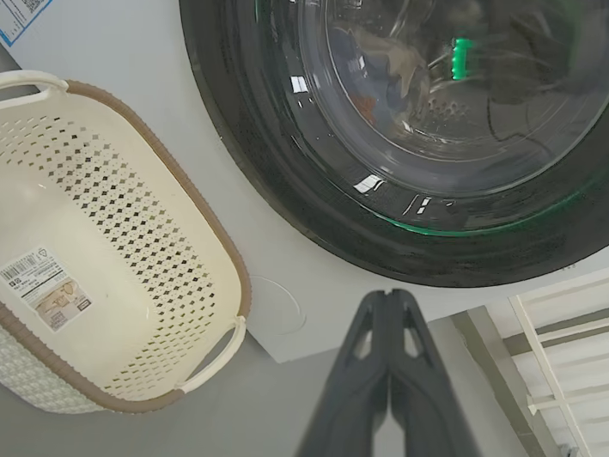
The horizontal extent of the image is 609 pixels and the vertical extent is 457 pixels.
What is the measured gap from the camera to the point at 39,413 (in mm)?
426

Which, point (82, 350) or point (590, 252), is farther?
point (82, 350)

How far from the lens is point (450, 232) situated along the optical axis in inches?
15.48

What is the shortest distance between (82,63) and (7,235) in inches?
7.39

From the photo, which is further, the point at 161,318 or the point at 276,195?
the point at 161,318

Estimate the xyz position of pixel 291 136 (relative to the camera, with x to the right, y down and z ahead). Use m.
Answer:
(-0.011, -0.086, 0.404)

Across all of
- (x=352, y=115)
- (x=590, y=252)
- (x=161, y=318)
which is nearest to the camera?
(x=590, y=252)

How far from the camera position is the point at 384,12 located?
0.377m

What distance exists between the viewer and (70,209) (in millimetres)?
521

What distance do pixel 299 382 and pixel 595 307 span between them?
4.134 feet

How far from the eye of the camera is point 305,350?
0.612 meters

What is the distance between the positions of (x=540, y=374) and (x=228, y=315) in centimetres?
164.4

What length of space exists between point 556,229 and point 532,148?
81 millimetres

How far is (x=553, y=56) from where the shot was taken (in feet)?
1.092

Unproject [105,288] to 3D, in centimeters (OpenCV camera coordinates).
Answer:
(-21.8, 6.7, 52.1)

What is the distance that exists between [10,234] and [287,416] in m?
0.425

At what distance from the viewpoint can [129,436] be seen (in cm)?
47.7

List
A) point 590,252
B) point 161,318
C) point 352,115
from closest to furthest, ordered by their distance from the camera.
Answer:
1. point 590,252
2. point 352,115
3. point 161,318

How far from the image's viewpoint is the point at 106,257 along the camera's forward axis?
1.747 feet

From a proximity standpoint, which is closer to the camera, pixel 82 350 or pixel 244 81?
pixel 244 81

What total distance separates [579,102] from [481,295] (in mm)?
235

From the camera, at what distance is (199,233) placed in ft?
1.650

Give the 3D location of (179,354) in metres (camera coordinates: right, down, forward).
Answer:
(-0.123, 0.127, 0.457)
